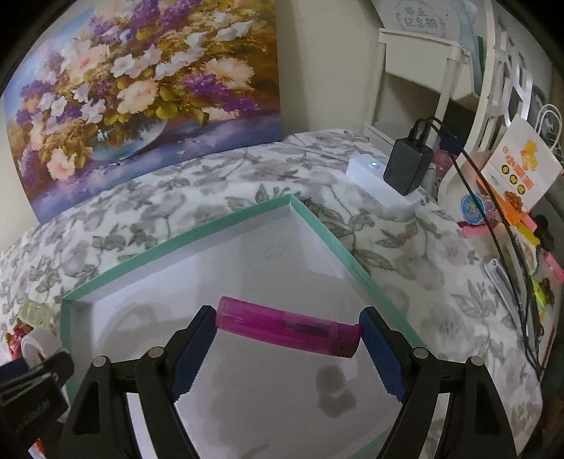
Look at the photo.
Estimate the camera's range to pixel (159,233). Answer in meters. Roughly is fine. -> 0.23m
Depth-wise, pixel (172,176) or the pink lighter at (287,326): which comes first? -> the pink lighter at (287,326)
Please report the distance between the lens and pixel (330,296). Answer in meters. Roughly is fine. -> 0.19m
